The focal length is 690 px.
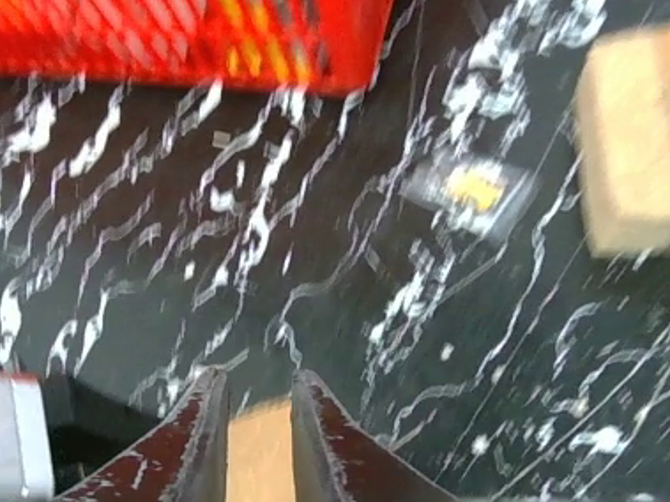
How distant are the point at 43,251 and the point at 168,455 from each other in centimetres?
37.7

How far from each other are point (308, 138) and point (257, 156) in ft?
0.108

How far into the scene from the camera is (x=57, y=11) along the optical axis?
1.324 ft

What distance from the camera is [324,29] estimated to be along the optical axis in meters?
0.365

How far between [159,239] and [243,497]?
21.0 cm

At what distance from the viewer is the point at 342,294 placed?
1.243 ft

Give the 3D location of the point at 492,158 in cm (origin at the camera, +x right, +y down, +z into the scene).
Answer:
(8.6, -5.1, 39.5)

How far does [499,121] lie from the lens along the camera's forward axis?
1.327ft

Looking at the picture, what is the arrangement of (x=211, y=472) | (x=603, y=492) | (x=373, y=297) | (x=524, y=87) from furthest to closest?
1. (x=524, y=87)
2. (x=373, y=297)
3. (x=603, y=492)
4. (x=211, y=472)

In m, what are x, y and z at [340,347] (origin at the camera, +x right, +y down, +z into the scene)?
(0.002, 0.051, 0.366)

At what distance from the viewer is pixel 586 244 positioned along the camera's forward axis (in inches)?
14.35

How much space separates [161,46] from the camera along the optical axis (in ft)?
1.370

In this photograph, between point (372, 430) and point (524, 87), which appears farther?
point (524, 87)

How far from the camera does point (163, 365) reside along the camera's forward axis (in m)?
0.382

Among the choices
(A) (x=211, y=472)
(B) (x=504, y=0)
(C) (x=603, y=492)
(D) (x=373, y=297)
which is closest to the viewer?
(A) (x=211, y=472)

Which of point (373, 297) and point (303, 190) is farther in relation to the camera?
point (303, 190)

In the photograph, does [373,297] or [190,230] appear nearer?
[373,297]

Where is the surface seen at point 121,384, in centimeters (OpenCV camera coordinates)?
(-12.2, 7.6, 38.2)

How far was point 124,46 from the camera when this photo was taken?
0.426 meters

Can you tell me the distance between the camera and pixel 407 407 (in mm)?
346

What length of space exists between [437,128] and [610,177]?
0.373 feet

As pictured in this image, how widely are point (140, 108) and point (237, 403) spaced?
218mm

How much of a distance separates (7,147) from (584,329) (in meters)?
0.390
